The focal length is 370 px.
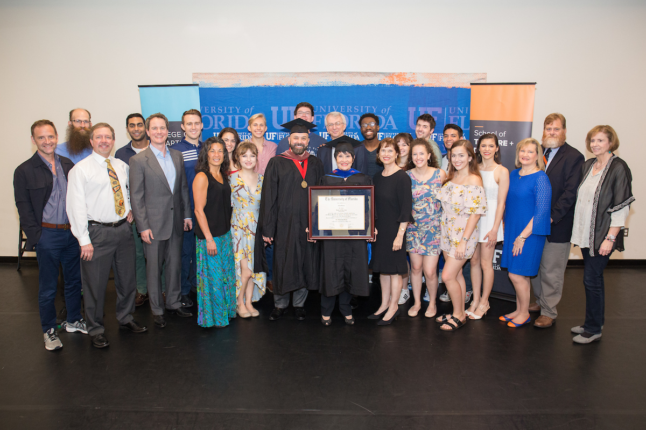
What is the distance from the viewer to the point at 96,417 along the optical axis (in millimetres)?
2449

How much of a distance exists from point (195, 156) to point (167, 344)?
2.06 meters

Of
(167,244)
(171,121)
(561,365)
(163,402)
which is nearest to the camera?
(163,402)

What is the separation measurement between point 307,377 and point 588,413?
1.95m

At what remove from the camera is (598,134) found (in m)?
3.25

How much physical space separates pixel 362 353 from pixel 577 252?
188 inches

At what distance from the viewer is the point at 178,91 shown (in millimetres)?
5441

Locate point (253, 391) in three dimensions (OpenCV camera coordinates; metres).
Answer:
(-0.51, 1.29, 2.70)

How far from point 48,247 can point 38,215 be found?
11.7 inches

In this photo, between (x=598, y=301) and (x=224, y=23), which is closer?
(x=598, y=301)

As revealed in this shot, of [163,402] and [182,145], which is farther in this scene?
[182,145]

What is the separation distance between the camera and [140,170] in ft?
11.6

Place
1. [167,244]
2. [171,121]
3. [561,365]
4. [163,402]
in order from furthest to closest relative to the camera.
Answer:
[171,121] → [167,244] → [561,365] → [163,402]

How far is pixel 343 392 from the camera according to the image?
2688 mm

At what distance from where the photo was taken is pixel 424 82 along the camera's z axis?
565 cm

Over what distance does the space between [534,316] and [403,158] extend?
2.25 m

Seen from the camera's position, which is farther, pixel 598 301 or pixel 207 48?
pixel 207 48

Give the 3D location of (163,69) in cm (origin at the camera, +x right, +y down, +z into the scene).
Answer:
(-250, -230, 582)

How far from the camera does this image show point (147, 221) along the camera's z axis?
11.8ft

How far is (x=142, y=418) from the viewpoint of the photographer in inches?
95.7

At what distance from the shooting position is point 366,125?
4500 mm

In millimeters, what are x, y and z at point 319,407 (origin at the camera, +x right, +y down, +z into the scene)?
(-24, 1317, 2531)

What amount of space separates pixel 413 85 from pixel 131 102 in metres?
4.46
